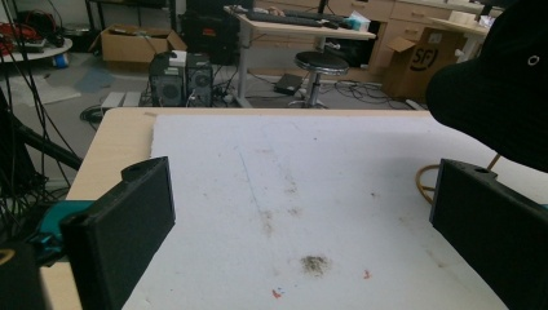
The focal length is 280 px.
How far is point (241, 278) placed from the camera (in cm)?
27.0

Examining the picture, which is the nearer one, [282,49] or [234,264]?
[234,264]

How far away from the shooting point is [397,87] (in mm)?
2765

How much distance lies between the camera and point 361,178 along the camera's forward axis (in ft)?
1.409

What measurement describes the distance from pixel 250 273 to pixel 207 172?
0.546 ft

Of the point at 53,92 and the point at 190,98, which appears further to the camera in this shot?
the point at 53,92

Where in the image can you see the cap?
(496, 97)

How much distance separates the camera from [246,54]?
75.11 inches

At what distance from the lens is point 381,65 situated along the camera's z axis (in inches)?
117.94

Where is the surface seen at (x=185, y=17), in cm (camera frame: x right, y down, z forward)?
(-84.1, -130.5, 264.3)

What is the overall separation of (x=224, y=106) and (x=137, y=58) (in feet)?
3.183

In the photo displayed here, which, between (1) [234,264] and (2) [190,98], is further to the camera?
(2) [190,98]

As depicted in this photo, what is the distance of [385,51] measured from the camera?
114.58 inches

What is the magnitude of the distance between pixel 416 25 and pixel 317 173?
3.026m

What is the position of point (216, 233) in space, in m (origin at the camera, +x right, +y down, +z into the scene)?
(-0.064, 0.086, 0.310)

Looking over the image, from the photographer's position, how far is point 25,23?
2349 millimetres

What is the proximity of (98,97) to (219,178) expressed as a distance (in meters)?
2.024

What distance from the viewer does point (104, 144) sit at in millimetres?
451
